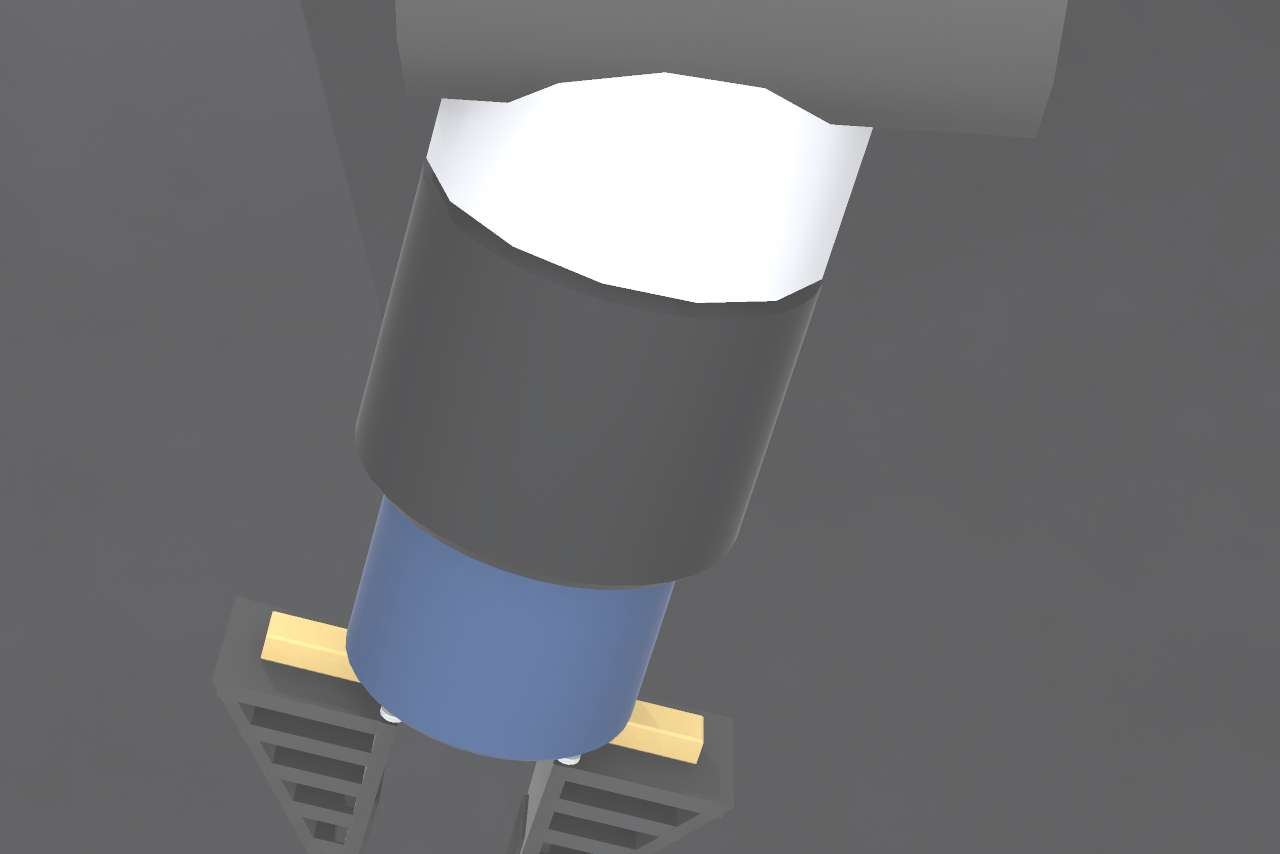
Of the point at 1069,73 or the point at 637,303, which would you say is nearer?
the point at 637,303

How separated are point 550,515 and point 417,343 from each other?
38 mm

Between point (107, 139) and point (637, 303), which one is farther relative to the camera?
point (107, 139)

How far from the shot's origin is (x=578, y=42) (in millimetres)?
457

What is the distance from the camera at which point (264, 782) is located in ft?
2.75

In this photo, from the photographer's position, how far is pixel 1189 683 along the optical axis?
0.86 m

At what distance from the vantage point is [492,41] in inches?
18.03

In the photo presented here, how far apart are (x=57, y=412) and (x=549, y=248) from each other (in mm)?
452

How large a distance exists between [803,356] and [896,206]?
6.6cm

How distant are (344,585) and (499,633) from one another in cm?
35.5

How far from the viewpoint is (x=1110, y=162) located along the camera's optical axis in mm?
955

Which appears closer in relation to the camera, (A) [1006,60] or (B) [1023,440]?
(A) [1006,60]

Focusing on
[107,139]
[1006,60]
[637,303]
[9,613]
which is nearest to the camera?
[1006,60]

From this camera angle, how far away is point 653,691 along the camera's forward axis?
856 millimetres

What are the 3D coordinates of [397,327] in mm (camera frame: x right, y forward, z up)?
(-43, 512, 18)

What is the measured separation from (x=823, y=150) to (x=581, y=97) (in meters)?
0.04

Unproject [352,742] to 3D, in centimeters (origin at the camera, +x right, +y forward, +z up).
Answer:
(-5.6, 55.6, -6.1)

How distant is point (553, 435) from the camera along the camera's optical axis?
19.49 inches

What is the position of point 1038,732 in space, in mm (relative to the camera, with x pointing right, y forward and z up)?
(118, 852, -90)

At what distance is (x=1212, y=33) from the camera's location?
982 mm

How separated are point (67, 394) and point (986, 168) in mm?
308

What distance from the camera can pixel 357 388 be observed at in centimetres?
90.7

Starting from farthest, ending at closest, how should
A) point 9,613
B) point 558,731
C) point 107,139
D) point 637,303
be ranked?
1. point 107,139
2. point 9,613
3. point 558,731
4. point 637,303
